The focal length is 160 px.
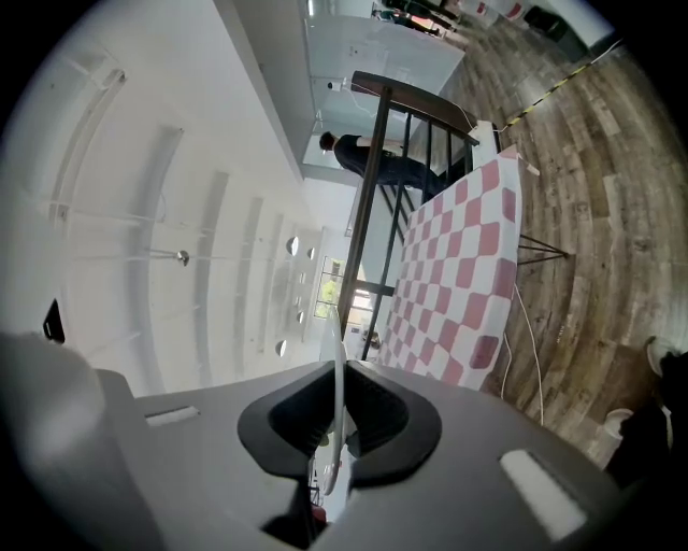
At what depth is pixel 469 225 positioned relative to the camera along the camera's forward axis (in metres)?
0.389

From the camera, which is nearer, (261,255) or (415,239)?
(415,239)

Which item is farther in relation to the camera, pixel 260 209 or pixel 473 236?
pixel 260 209

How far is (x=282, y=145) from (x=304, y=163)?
1676 millimetres

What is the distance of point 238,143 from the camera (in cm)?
165.8

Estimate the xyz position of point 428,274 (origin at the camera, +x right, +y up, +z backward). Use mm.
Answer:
(310, 8, -574)

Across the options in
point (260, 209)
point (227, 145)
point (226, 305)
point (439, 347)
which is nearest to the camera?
point (439, 347)

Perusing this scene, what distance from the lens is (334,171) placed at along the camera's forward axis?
125.01 inches

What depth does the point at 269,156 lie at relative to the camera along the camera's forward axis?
2029 mm

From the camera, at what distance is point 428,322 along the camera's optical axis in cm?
51.3

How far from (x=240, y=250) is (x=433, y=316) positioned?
4.274 metres

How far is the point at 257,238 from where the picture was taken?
13.204ft

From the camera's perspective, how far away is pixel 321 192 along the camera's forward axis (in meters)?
3.611

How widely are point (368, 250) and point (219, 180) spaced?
316.1cm

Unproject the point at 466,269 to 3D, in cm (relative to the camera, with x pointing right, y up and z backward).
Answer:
(32.7, 2.1, -38.5)

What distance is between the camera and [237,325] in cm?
388.0

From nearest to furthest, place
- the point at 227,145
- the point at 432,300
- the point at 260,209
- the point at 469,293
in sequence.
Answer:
the point at 469,293, the point at 432,300, the point at 227,145, the point at 260,209

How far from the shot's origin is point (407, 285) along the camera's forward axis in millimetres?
725

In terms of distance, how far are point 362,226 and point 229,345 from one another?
4.660 m

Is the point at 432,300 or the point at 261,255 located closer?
the point at 432,300

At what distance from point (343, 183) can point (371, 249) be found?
188.3 cm

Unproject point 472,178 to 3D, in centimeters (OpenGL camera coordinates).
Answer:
(38.3, 29.9, -37.4)

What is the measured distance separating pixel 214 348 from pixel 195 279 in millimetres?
1701
